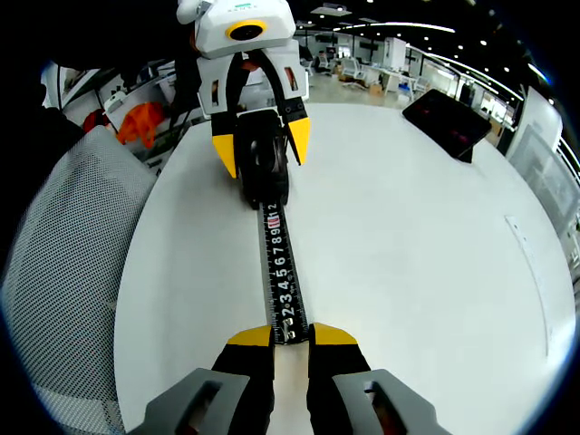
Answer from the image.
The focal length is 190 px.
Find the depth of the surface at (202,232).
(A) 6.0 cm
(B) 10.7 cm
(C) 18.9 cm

C

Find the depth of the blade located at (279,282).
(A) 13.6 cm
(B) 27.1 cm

A

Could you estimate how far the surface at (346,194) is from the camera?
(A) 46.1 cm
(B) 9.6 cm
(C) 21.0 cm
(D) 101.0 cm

C

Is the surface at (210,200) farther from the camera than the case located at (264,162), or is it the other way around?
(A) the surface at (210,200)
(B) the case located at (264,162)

A

